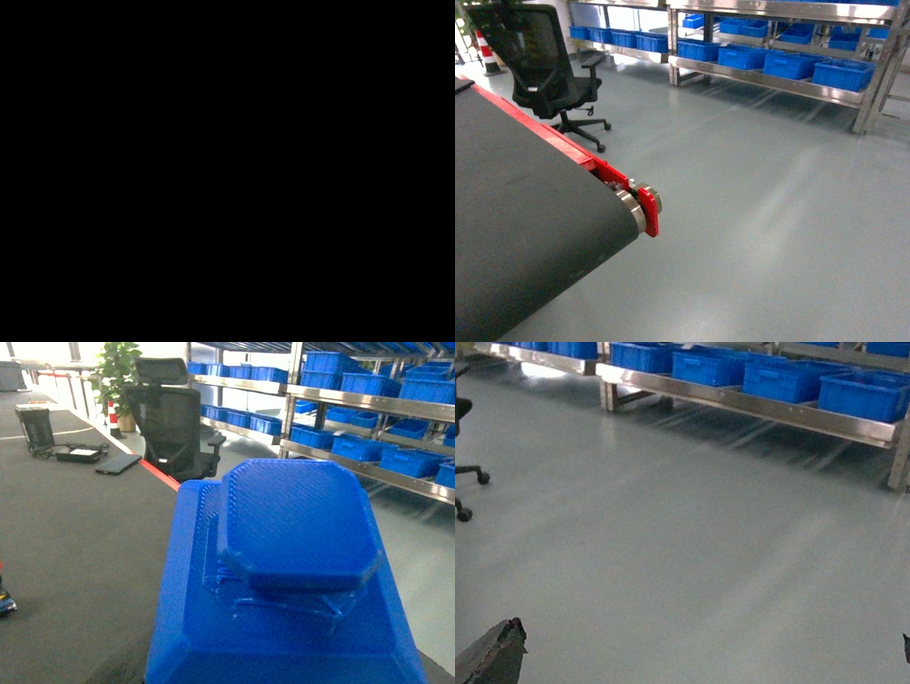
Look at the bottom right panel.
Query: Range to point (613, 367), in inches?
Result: 120 inches
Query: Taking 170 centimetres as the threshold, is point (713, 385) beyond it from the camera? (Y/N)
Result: Y
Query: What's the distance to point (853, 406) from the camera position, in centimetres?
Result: 226 centimetres
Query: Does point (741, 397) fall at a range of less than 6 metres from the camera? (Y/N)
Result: Y
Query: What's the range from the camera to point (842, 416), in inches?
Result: 90 inches
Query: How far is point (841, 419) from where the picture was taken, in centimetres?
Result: 229 centimetres
